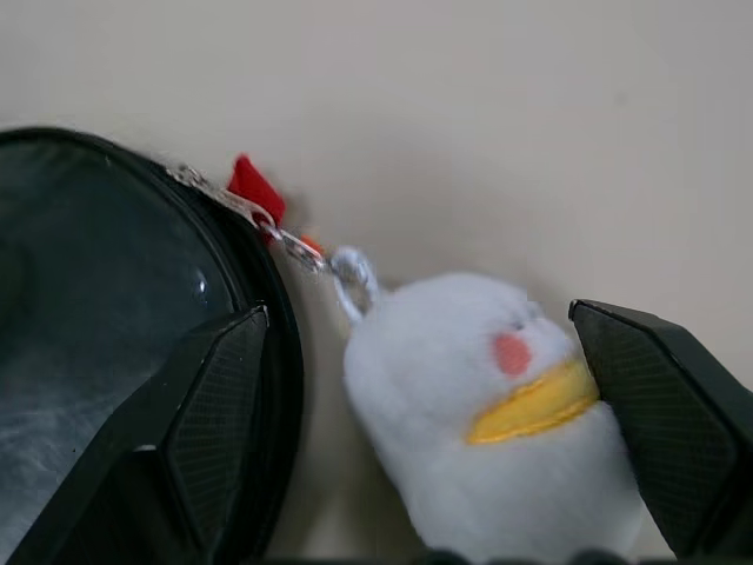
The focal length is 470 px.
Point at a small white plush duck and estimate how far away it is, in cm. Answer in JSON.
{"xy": [494, 412], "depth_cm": 8.4}
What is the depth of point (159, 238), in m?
0.116
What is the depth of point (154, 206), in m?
0.117
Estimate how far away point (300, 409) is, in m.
0.114
